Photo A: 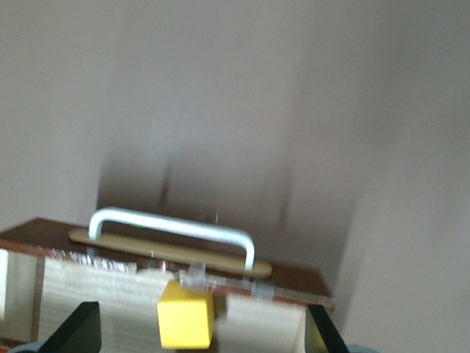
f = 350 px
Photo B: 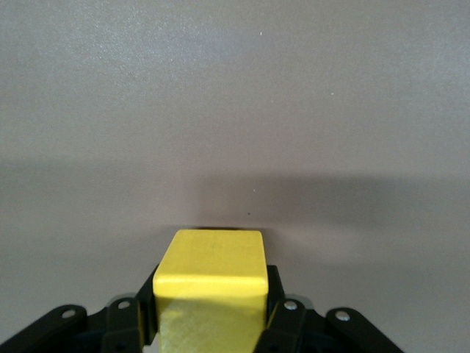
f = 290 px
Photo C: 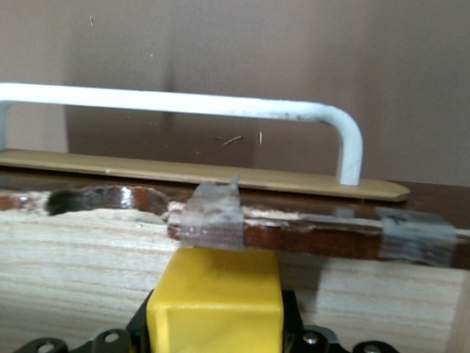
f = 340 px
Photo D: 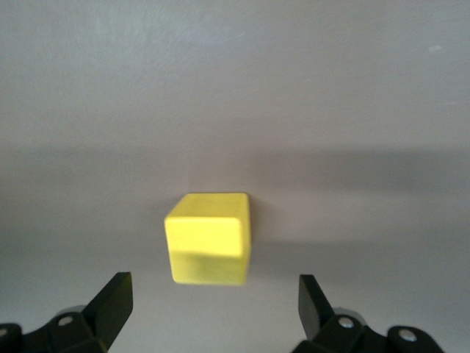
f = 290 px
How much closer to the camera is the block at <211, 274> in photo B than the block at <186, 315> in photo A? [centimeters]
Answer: 21.8 centimetres
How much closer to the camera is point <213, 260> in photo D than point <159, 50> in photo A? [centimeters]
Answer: 28.3 centimetres
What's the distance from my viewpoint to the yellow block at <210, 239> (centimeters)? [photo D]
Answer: 17.1 centimetres
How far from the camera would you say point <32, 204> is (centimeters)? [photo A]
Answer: 50.7 centimetres
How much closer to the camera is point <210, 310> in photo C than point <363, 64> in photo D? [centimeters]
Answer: 6.4 centimetres
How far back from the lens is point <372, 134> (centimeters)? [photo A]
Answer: 45.9 centimetres
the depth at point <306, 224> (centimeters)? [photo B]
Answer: 17.4 centimetres
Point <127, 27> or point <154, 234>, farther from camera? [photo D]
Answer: Point <154, 234>
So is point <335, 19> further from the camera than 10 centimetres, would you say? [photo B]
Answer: Yes
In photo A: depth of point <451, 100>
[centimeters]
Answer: 44.6 centimetres
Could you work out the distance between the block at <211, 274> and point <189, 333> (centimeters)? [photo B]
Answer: 2.9 centimetres
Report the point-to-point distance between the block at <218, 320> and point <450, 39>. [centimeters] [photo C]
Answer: 25.4 centimetres
